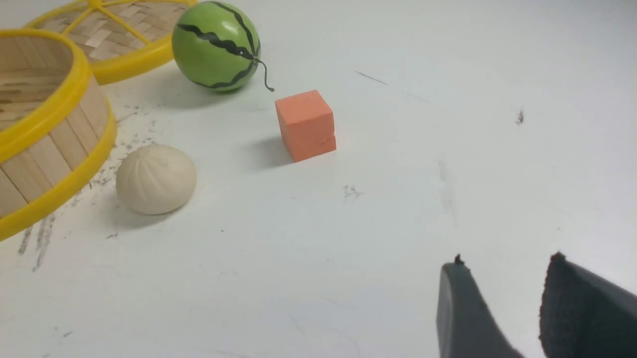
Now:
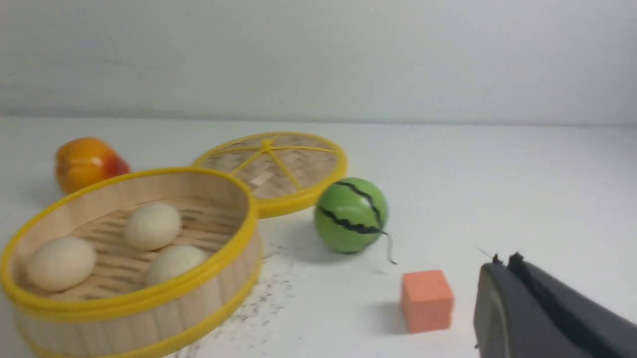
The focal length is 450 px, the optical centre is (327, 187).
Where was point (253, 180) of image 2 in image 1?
[86, 42]
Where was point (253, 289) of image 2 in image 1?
[110, 152]
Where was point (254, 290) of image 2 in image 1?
[112, 153]
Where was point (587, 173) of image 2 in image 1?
out of view
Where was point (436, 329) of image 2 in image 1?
[322, 153]
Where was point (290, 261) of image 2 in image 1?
[151, 119]
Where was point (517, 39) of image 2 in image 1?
out of view
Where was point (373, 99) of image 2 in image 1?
out of view
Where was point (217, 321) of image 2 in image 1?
[68, 191]
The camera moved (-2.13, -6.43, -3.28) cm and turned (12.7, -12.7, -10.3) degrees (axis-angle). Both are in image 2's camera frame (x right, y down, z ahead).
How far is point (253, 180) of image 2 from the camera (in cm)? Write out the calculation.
Same point in image 1: (86, 42)
Lens distortion: small
Corrected for the turn = (86, 42) rotated by (-12.7, 12.7, 10.3) degrees = (228, 126)
Disparity in y = 126 - 180 = -54 px
Pixels from centre = 126 - 187 = -61 px
Depth = (focal length * move down - pixels from centre * move ahead) / disparity = (450 * (-6.43) - (-61) * (-3.28)) / (-54) = (-2893.5 - 200.08) / (-54) = -3093.58 / (-54) = 57.3 cm
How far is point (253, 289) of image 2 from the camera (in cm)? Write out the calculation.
Same point in image 1: (110, 152)
Lens distortion: small
Corrected for the turn = (110, 152) rotated by (-12.7, 12.7, 10.3) degrees = (223, 224)
Disparity in y = 224 - 289 = -65 px
Pixels from centre = 224 - 187 = 37 px
Depth = (focal length * move down - pixels from centre * move ahead) / disparity = (450 * (-6.43) - 37 * (-3.28)) / (-65) = (-2893.5 - (-121.36)) / (-65) = -2772.14 / (-65) = 42.6 cm
